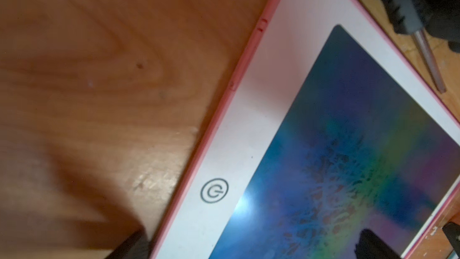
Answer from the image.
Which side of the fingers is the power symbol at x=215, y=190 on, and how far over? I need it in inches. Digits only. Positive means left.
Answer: 0.6
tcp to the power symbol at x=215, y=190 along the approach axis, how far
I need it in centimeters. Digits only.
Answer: 1.0
